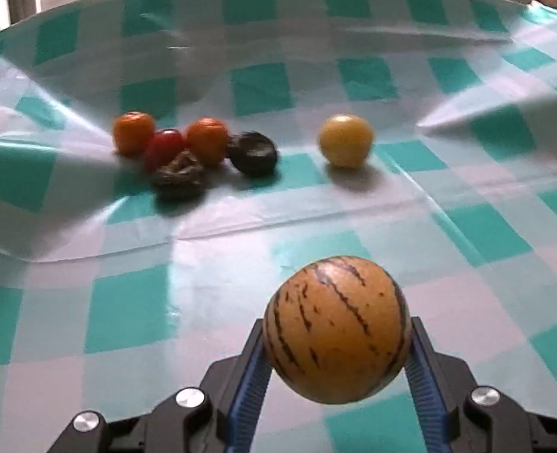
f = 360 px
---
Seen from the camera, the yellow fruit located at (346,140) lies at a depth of 27.2 cm.
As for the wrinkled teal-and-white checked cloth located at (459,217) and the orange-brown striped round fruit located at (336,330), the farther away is the wrinkled teal-and-white checked cloth.
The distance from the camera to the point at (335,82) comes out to 35.4 cm.
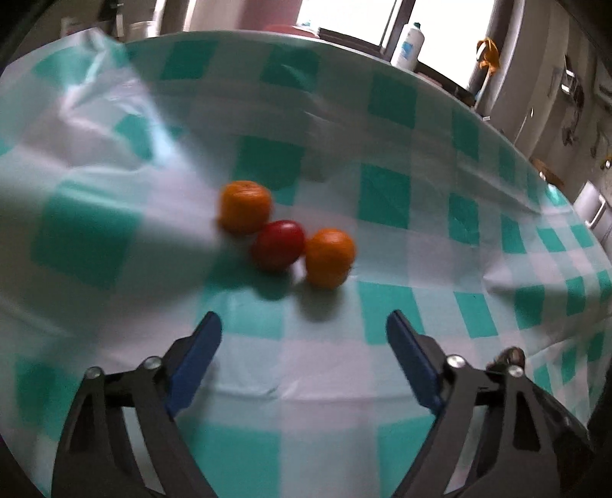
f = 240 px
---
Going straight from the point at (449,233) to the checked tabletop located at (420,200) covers 5.3 cm.
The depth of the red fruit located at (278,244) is 15.6 cm.
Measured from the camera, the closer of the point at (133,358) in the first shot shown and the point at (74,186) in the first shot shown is the point at (133,358) in the first shot shown.
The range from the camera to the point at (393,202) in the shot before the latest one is 25.2 cm.
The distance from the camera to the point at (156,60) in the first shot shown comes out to 32.9 cm.
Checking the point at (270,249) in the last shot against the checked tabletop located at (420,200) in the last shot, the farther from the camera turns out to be the checked tabletop located at (420,200) in the last shot.
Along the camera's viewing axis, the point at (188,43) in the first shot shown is 33.6 cm out.
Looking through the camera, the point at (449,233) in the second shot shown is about 22.5 cm away.
